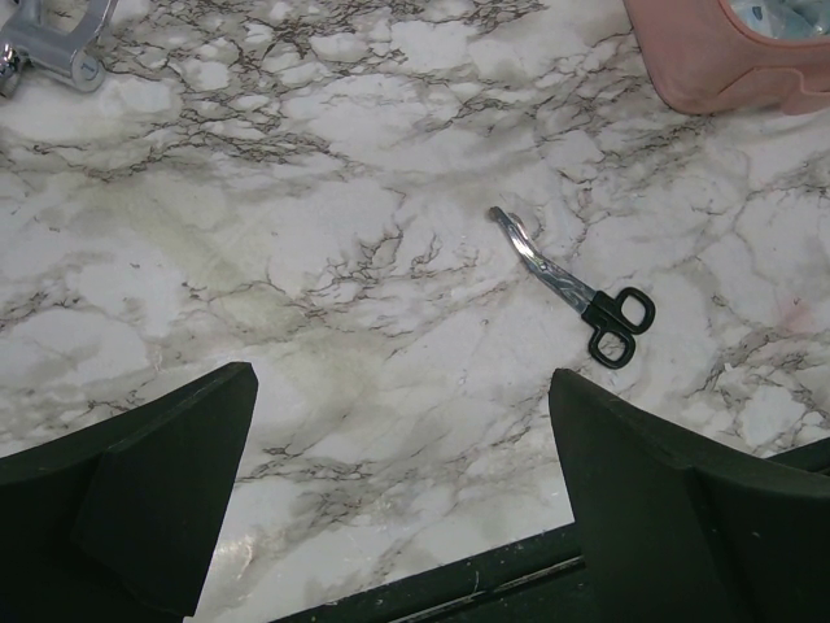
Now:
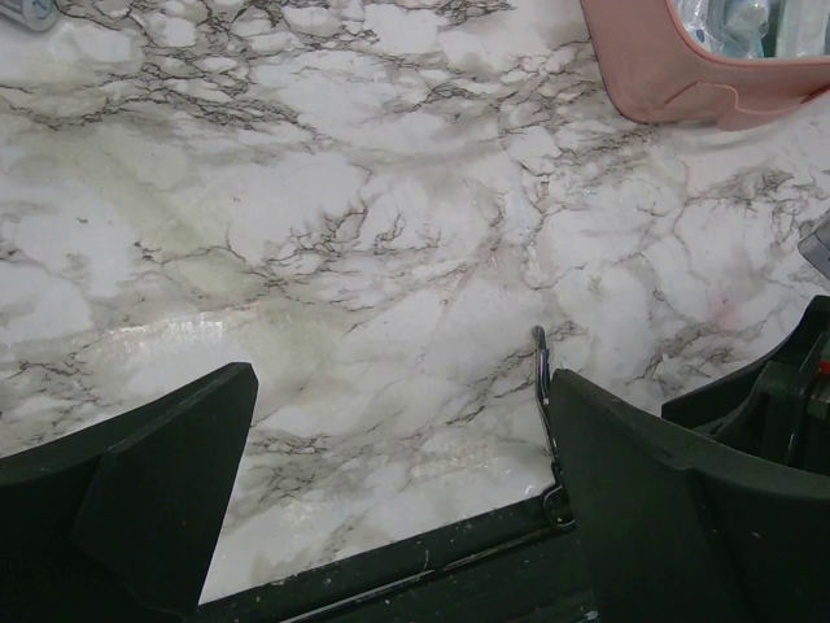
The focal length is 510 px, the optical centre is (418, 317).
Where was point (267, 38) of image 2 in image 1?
[296, 70]
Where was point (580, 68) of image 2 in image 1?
[622, 62]
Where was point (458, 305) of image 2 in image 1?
[499, 324]
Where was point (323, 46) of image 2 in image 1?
[351, 71]
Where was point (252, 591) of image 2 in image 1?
[307, 612]
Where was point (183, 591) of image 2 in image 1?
on the gripper
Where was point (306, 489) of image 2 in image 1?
[354, 514]
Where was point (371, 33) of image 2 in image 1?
[399, 52]
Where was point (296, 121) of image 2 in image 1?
[328, 150]
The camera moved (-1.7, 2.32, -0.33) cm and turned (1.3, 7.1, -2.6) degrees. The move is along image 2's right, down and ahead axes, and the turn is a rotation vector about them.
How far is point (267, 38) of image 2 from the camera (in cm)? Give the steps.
Match in image 1: (296, 70)
Lens distortion: small
With the camera's turn undone = (296, 70) rotated by (-1.3, -7.1, 2.6) degrees = (240, 69)
Parallax in y = 69 − 38 = 31 px
Pixels from centre = 69 − 317 = -248 px
Depth = (focal length × move down − pixels from centre × move ahead) ÷ parallax = (510 × 2.32 − (-248) × (-0.33)) ÷ 31 = (1183.2 − 81.84) ÷ 31 = 1101.36 ÷ 31 = 35.5 cm
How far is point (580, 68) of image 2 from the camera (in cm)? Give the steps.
Match in image 1: (622, 62)
Lens distortion: small
With the camera's turn undone = (622, 62) rotated by (-1.3, -7.1, 2.6) degrees = (560, 94)
Parallax in y = 94 − 68 = 26 px
Pixels from centre = 94 − 317 = -223 px
Depth = (focal length × move down − pixels from centre × move ahead) ÷ parallax = (510 × 2.32 − (-223) × (-0.33)) ÷ 26 = (1183.2 − 73.59) ÷ 26 = 1109.61 ÷ 26 = 42.7 cm
